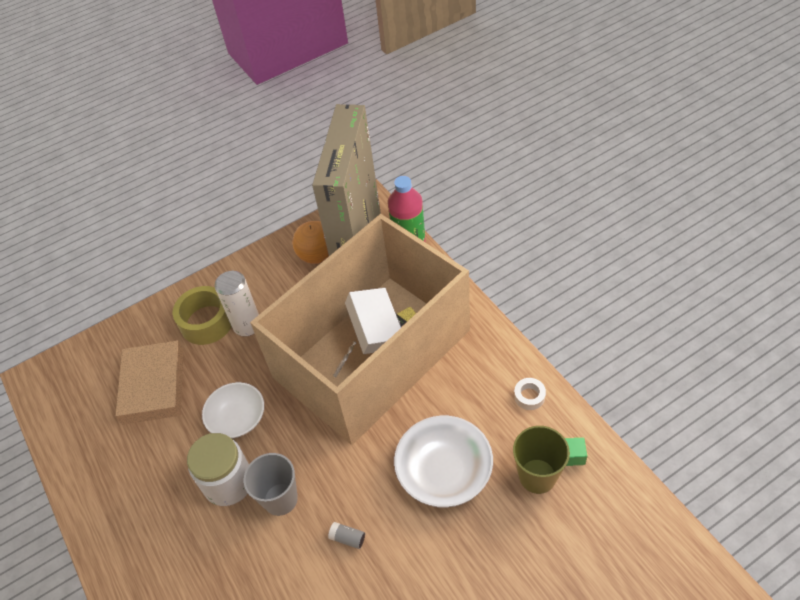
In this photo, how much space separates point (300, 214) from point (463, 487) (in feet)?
5.96

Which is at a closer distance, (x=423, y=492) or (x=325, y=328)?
(x=423, y=492)

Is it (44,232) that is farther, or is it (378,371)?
(44,232)

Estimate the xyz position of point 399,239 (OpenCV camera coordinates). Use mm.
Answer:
(-1, -105, 1359)

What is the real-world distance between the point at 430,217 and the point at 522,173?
0.40 meters

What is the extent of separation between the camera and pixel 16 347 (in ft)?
8.59

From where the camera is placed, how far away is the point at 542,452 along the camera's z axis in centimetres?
122.9

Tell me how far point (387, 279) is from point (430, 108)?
1.84 meters

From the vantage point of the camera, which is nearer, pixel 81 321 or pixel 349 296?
pixel 349 296

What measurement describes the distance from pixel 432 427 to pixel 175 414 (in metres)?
0.44

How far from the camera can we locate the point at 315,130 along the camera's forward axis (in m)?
3.15

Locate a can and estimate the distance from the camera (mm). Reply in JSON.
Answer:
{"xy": [237, 301], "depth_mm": 1355}

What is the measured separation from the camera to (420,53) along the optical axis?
3.39 meters

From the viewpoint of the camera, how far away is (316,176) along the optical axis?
4.141 feet

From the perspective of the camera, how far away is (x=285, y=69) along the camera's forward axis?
3377 mm

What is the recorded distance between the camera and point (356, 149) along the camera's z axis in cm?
131.8

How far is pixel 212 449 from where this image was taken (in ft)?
3.92

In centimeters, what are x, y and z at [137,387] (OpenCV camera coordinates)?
(-45.3, 15.1, 135.6)
